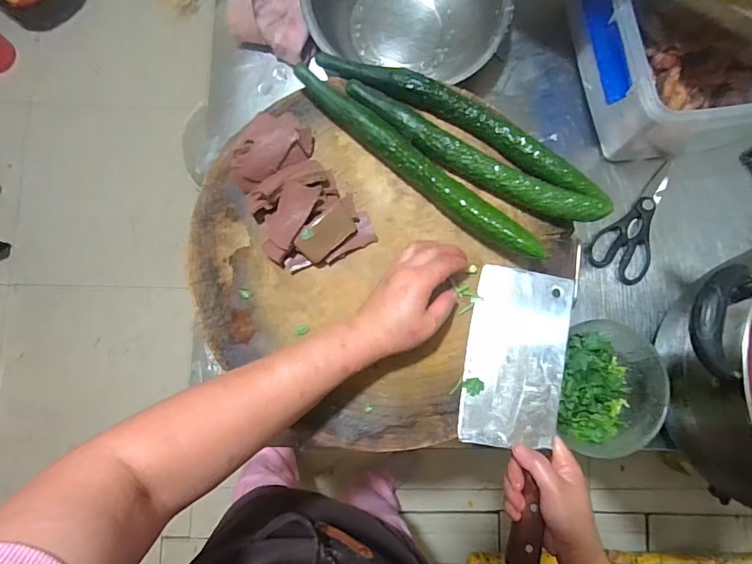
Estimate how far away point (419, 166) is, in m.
0.445
